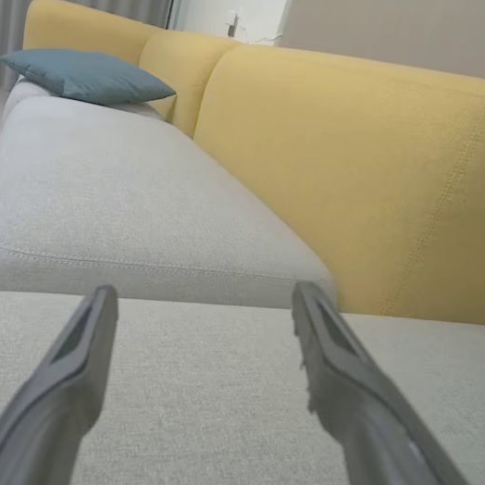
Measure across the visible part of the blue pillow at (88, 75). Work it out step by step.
Actual size ≈ 64.8 cm
Endpoints: (1, 58), (174, 93)
Size in pixels = √((174 - 1)² + (93 - 58)²) = 177 px
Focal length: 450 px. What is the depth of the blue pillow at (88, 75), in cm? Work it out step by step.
Depth = focal length × actual size / size in pixels = 450 × 64.8 / 177 = 164.7 cm
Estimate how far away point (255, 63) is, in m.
1.25
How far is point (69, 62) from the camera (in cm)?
160.5
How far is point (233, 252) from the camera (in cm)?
66.5
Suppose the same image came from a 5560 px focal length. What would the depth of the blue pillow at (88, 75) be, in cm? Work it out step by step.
Depth = focal length × actual size / size in pixels = 5560 × 64.8 / 177 = 2035.5 cm
